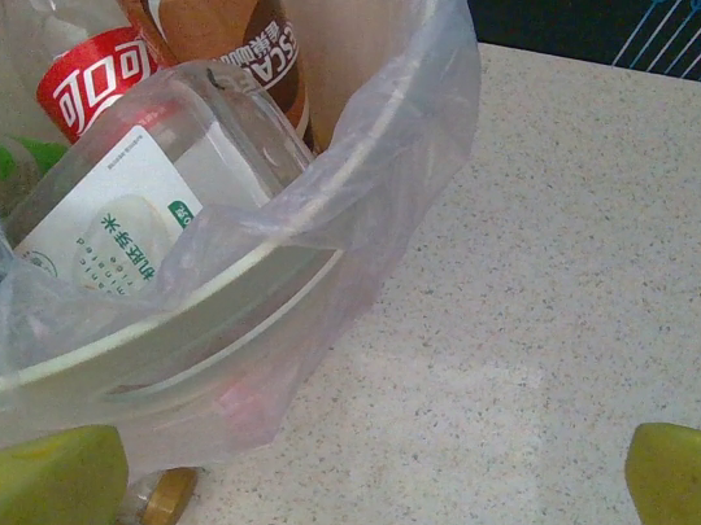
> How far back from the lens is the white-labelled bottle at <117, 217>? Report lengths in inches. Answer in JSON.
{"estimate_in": 6.8}
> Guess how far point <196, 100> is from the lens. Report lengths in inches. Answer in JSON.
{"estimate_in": 6.4}
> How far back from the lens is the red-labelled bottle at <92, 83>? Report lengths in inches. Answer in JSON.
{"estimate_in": 8.7}
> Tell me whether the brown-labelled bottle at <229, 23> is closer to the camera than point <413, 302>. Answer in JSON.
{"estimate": true}
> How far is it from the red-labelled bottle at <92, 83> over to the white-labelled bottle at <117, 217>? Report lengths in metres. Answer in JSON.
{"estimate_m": 0.085}
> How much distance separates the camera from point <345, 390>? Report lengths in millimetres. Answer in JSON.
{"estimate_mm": 384}
